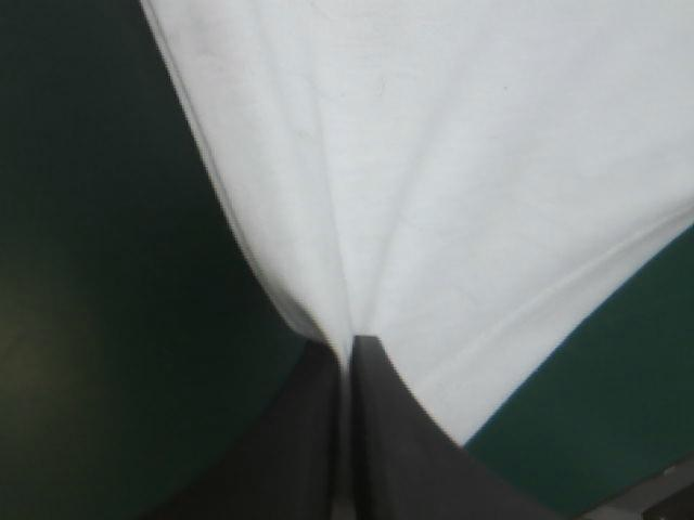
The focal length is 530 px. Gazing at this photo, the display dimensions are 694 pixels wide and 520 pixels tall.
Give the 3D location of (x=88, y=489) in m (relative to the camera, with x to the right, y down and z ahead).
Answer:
(-0.104, 0.105, 0.222)

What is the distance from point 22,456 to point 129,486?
0.044 meters

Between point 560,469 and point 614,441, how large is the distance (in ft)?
0.110

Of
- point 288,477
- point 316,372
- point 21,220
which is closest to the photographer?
point 288,477

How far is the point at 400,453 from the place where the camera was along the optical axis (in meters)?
0.073

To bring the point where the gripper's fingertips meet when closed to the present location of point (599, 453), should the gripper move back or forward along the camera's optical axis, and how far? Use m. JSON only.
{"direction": "forward", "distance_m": 0.157}

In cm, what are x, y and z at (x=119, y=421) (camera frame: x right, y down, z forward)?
(-9.1, 7.8, 22.2)

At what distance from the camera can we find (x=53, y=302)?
21.4cm

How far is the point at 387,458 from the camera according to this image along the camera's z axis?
0.072m

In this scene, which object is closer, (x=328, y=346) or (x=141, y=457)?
(x=328, y=346)

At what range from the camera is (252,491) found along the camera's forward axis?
0.064 metres

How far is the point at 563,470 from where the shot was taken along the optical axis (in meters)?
0.272

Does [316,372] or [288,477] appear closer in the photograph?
[288,477]

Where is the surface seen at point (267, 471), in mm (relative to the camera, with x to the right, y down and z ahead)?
(-10, 30, 68)

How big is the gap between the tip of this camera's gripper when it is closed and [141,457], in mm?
148

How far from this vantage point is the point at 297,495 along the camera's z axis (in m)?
0.062

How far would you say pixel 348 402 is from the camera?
108 millimetres

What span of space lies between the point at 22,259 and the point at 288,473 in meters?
0.188

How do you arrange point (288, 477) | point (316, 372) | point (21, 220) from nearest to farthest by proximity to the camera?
point (288, 477)
point (316, 372)
point (21, 220)

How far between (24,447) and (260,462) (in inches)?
7.65

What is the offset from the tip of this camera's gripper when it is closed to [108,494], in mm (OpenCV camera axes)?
(-98, 76, 103)

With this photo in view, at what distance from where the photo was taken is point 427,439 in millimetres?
77

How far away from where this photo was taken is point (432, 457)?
0.236ft

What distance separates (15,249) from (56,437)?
0.077 meters

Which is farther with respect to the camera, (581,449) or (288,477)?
(581,449)

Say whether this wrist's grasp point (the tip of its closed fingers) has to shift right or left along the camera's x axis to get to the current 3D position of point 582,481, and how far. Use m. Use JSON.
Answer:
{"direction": "right", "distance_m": 0.121}

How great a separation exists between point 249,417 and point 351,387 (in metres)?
0.145
